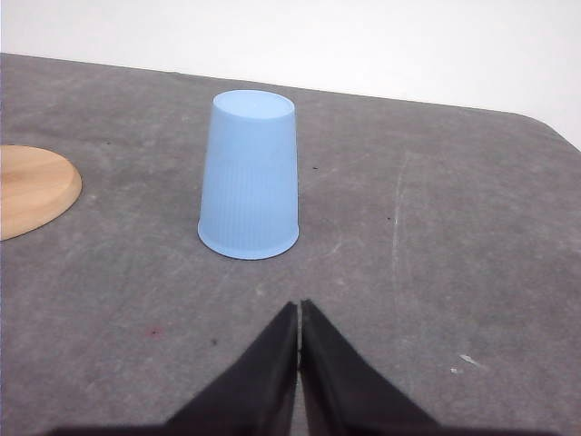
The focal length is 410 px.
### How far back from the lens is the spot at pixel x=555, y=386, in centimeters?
about 24.8 centimeters

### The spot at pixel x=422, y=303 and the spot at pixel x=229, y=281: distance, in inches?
about 5.5 inches

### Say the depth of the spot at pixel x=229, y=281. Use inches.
about 11.5 inches

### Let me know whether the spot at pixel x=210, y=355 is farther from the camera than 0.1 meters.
yes

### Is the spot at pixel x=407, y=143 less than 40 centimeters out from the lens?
no

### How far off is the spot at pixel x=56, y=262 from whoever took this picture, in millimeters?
about 288 millimeters

